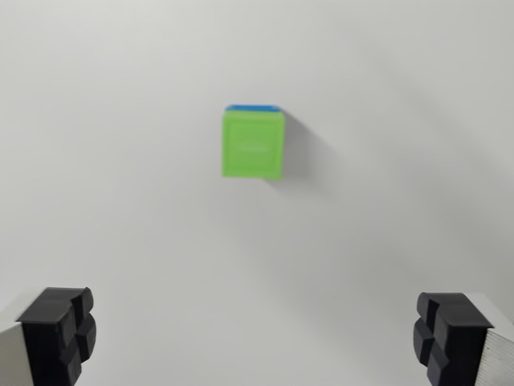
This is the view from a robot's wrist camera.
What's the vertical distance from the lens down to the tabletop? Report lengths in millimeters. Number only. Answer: 460
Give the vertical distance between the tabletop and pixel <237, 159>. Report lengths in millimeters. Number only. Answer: 104
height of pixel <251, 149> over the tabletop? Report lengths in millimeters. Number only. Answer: 104
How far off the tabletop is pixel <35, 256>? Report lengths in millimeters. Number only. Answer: 0
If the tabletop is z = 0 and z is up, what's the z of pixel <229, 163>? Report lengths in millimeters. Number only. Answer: 104
